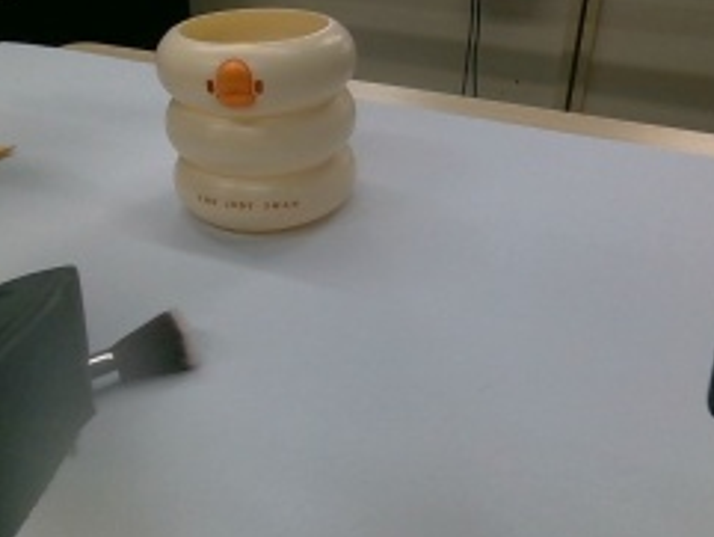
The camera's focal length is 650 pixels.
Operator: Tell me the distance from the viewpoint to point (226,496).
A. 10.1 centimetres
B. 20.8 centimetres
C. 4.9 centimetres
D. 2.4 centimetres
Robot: B
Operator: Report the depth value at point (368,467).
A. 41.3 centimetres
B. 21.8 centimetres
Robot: B
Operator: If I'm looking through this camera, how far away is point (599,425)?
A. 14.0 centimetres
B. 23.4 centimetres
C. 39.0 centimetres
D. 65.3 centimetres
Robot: B
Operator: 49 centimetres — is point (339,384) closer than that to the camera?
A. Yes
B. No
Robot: A
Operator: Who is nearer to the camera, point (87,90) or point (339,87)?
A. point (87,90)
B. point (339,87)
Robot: B
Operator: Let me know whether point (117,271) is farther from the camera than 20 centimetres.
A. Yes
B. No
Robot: A
